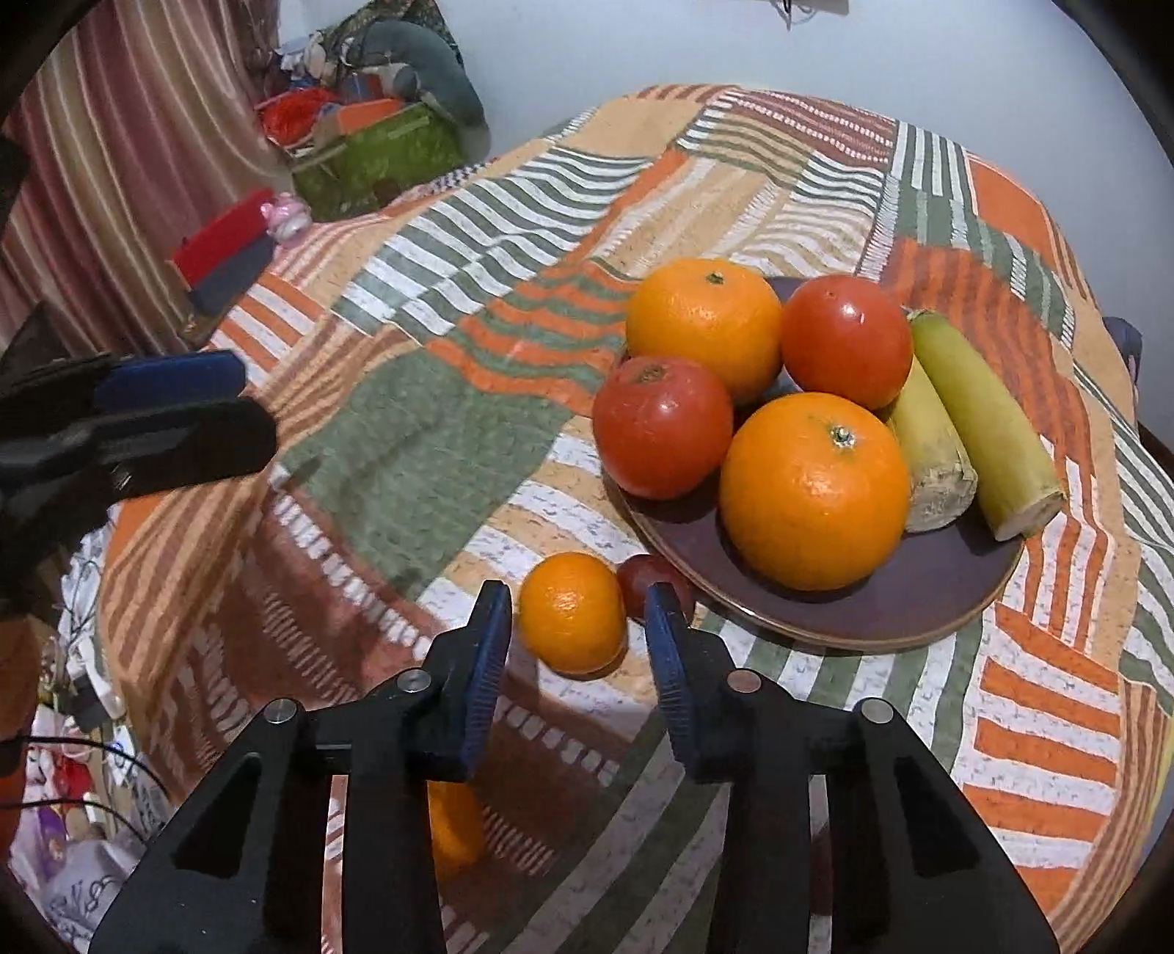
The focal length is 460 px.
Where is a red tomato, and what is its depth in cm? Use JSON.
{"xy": [662, 415], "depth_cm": 12.6}
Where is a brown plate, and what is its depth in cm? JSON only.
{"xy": [947, 574], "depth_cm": 11.7}
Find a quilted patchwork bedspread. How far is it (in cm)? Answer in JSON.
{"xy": [430, 352], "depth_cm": 22.7}
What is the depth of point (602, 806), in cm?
10.2
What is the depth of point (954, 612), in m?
0.105
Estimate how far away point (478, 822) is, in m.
0.092
